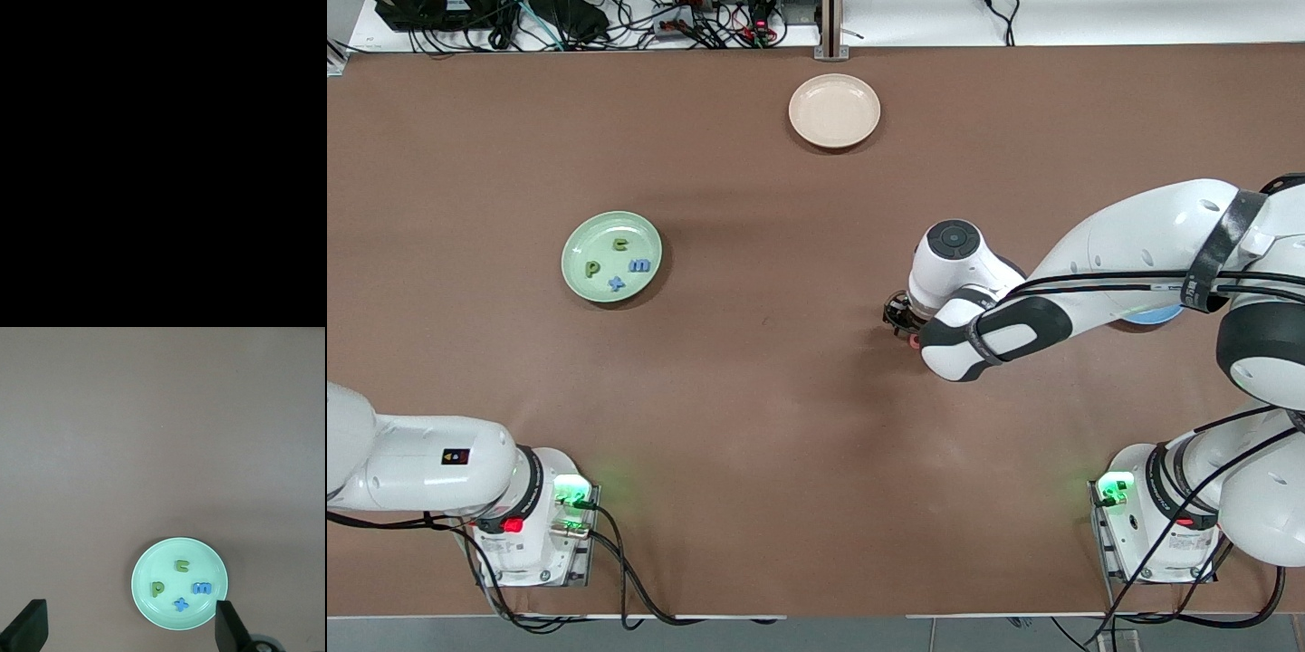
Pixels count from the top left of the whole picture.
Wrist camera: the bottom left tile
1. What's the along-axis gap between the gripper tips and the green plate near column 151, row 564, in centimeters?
~43.7 cm.
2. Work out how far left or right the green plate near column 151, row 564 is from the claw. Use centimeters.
1.3 cm right.
